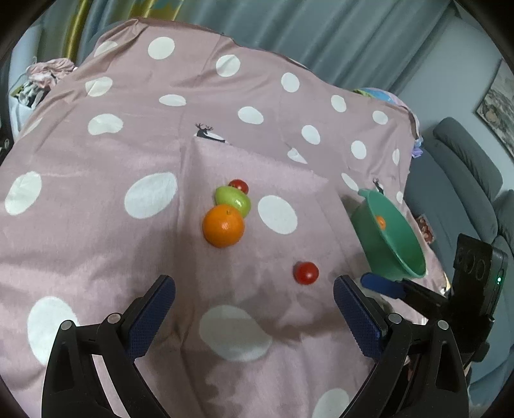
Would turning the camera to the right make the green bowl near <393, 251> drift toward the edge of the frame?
No.
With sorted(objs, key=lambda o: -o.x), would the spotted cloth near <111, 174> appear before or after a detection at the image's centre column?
After.
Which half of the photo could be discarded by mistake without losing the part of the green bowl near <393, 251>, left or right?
Left.
